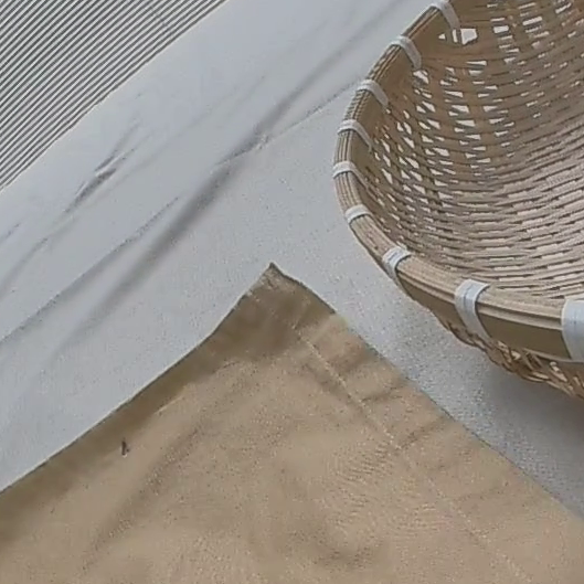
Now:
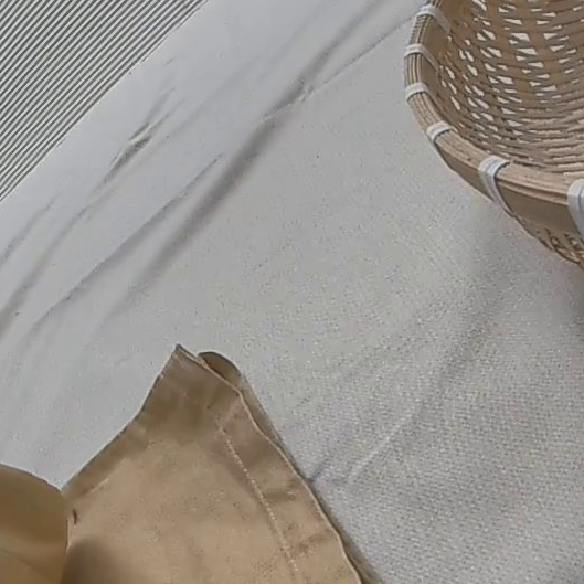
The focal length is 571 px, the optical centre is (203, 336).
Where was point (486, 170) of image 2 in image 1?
[389, 261]
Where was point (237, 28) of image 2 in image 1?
[207, 67]
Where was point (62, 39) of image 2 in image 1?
[39, 62]
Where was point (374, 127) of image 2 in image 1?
[321, 184]
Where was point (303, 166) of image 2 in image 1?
[251, 217]
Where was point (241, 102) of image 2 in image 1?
[201, 145]
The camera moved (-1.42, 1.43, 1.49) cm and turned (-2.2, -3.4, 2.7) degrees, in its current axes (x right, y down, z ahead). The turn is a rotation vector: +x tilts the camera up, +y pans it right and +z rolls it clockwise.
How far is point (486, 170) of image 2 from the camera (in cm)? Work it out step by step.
In image 1: (389, 261)
Lens distortion: too large to triangulate
Depth ≈ 14.3 cm
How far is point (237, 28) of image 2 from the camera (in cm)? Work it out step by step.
In image 1: (207, 67)
Lens distortion: too large to triangulate
Depth ≈ 67.6 cm
